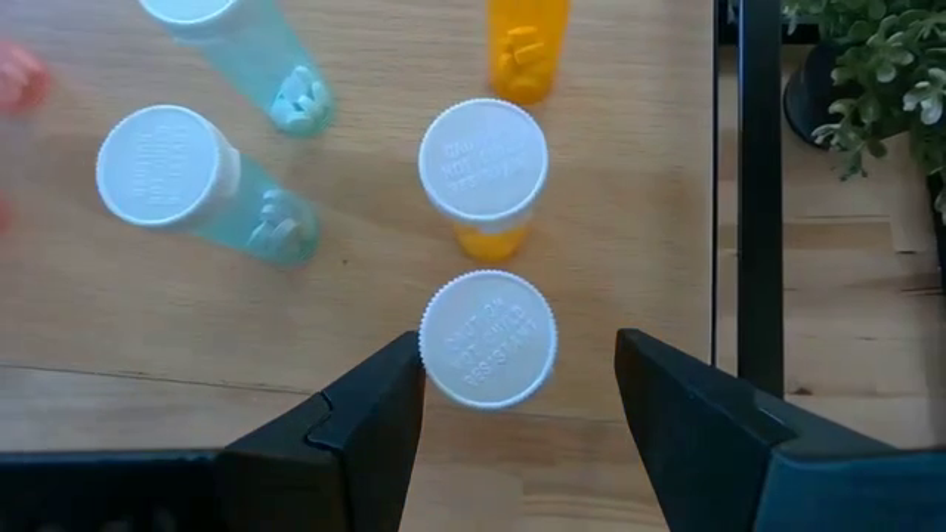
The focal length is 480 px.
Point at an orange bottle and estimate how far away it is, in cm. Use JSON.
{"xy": [526, 22], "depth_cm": 12.8}
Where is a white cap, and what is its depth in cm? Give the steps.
Location: (488, 324)
Opposite edges: (488, 271), (488, 408)
Size in the image = 408 - 271 = 137 px
Real size ~ 2.5 cm
Distance from the camera = focal length * real size / size in the image = 480 * 2.5 / 137 = 8.8 cm
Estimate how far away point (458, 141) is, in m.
0.098
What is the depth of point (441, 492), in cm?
28.1
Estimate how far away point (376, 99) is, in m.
0.165
